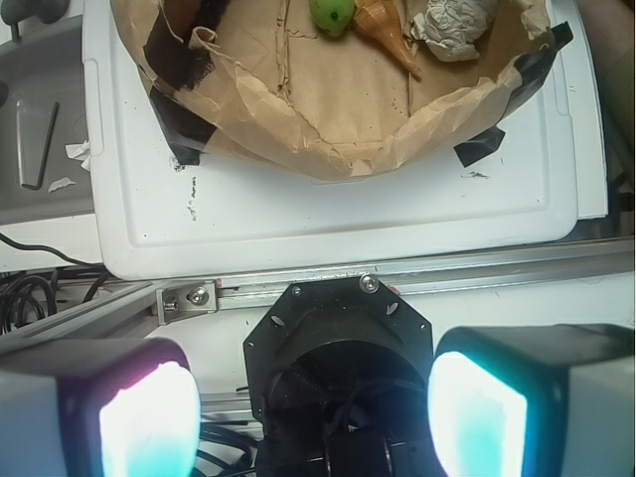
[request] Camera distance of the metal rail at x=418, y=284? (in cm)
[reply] Close to 29 cm.
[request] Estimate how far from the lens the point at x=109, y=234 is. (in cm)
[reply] Maybe 30 cm.
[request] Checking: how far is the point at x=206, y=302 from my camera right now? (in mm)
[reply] 294 mm.
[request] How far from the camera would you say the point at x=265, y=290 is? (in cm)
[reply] Its depth is about 29 cm.
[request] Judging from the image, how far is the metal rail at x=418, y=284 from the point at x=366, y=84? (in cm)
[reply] Straight line: 18 cm.
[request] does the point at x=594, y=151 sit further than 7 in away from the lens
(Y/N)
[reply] Y
